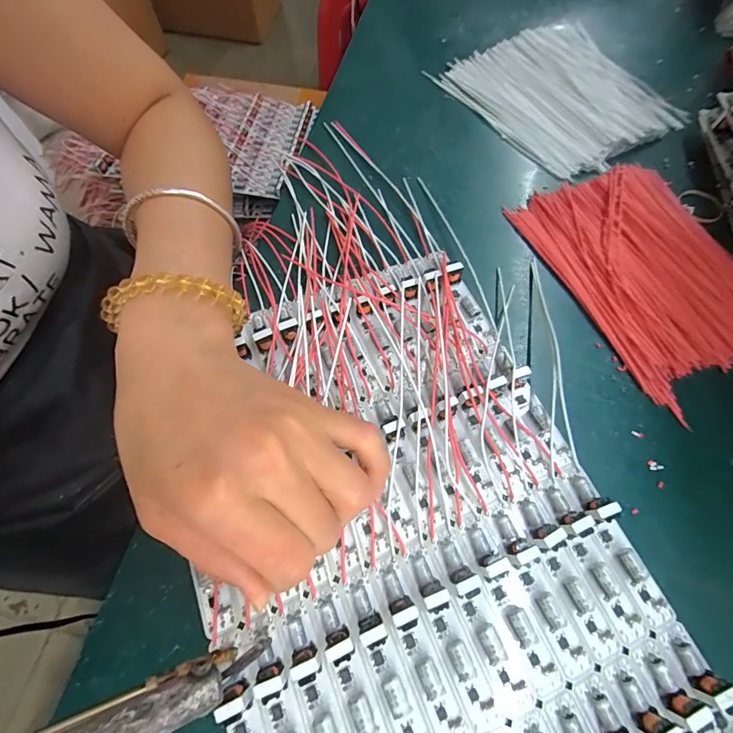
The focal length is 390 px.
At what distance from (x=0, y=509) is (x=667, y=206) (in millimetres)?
539

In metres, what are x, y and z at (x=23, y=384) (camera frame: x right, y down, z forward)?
(-0.239, 0.013, 0.272)

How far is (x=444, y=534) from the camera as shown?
189 millimetres

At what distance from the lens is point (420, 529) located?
0.189 m

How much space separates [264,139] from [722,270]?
0.517 meters

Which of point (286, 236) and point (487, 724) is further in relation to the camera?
point (286, 236)

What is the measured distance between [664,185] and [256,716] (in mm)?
394

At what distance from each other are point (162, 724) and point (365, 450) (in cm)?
10.7

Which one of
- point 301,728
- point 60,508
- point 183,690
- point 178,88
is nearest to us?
point 183,690

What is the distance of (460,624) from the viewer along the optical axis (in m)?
0.173

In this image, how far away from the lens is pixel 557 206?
0.270m

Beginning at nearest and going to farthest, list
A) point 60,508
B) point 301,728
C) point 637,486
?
point 301,728 < point 637,486 < point 60,508

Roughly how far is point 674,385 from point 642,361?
0.022m

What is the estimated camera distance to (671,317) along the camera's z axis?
231 millimetres

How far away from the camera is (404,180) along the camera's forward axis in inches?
10.96

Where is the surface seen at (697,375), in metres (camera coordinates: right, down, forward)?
(0.188, 0.005, 0.222)

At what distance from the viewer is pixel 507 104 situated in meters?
0.315

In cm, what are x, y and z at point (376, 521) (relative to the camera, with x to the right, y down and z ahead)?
(0.5, 7.5, 18.9)

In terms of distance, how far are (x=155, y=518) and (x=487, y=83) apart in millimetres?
387

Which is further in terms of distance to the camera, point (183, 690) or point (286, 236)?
point (286, 236)

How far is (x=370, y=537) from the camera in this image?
0.187 meters

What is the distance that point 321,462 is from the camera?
156 mm

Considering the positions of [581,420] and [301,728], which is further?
[581,420]
